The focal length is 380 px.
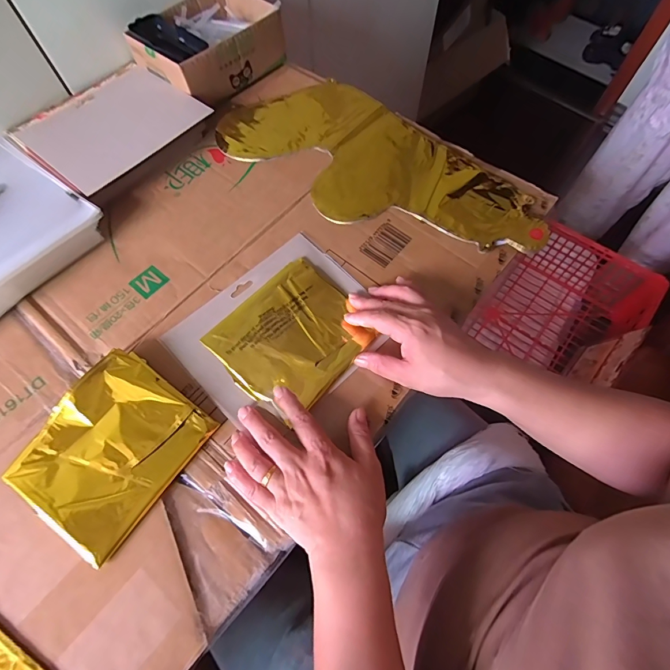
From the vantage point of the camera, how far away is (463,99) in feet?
5.877

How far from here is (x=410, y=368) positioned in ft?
1.162

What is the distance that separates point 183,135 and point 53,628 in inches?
21.74

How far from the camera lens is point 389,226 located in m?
0.466

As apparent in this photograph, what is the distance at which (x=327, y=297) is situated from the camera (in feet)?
1.388

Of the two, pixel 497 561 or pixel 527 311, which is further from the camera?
pixel 527 311

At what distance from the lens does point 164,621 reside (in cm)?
30.8

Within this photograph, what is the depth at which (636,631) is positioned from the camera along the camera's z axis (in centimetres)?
18.1

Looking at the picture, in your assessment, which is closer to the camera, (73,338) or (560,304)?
(73,338)

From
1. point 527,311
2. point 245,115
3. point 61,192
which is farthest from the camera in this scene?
point 527,311

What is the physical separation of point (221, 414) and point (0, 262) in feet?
0.954

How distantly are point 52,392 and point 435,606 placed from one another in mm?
413

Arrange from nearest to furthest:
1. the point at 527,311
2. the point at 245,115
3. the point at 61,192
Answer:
the point at 61,192
the point at 245,115
the point at 527,311

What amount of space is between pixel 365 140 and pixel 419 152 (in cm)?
7.5

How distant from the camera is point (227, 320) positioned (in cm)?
40.2

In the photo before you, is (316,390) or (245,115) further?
(245,115)

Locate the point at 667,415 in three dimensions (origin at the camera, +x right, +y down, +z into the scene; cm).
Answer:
(29.2, 7.0, 33.3)

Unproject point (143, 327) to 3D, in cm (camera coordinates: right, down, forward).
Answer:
(-20.2, -0.9, 41.0)

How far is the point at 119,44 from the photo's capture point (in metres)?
0.559

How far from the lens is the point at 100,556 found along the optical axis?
32.1 centimetres

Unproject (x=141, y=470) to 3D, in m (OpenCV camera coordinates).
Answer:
(-0.171, 0.120, 0.345)

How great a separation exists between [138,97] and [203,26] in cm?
16.6

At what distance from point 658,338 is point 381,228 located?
728 millimetres
